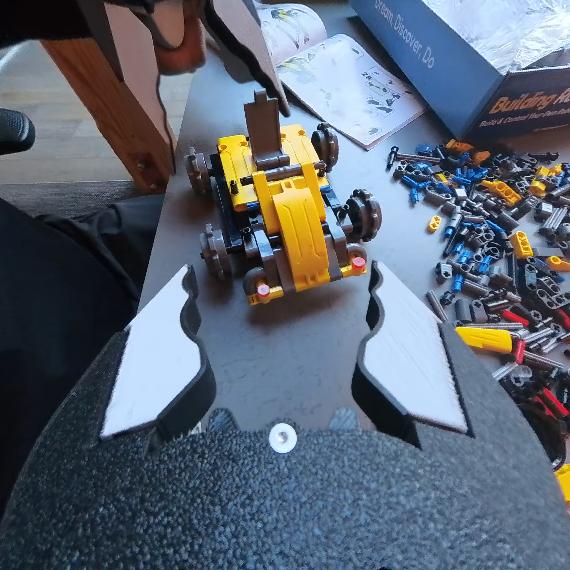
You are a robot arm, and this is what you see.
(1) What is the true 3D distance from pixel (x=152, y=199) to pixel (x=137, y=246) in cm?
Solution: 9
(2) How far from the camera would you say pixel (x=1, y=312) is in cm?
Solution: 16
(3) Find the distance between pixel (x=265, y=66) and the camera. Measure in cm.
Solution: 20
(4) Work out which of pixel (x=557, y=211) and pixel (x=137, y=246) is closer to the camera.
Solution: pixel (x=557, y=211)
